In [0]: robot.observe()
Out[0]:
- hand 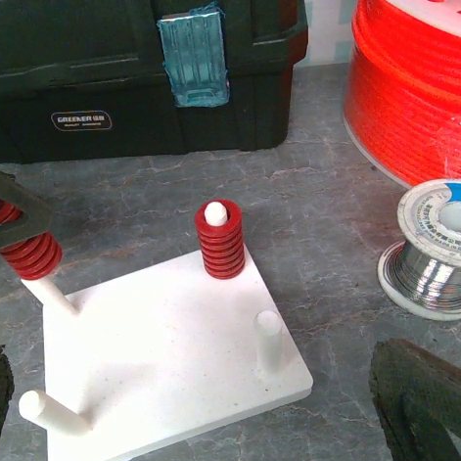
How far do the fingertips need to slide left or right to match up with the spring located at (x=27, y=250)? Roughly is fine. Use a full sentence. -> Measured sideways from the fingers, the position of the spring located at (x=27, y=250) is 8 centimeters left.
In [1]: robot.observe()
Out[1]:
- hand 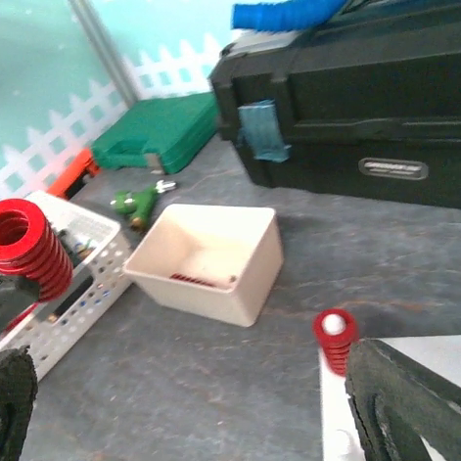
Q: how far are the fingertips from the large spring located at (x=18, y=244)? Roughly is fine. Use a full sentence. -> The straight-line distance between the gripper tips and the large spring located at (x=18, y=244) is 9 centimeters.
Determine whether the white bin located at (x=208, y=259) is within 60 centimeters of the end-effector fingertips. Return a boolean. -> True
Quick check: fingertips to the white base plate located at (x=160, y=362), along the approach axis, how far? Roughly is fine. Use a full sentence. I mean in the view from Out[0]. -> Looking down the gripper's axis, the fingertips are behind the white base plate located at (x=160, y=362) by 11 centimeters.
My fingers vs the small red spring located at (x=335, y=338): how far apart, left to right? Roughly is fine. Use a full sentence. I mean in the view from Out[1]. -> Centering the tool tip on the small red spring located at (x=335, y=338) calls for a sideways translation of 11 centimeters right.
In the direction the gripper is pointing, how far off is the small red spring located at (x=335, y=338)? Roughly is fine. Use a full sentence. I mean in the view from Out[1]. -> For the fingertips to be even with the small red spring located at (x=335, y=338), the arm must advance 13 centimeters.
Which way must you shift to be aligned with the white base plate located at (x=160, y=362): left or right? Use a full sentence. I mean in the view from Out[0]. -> To line up with the white base plate located at (x=160, y=362), the gripper must shift left.
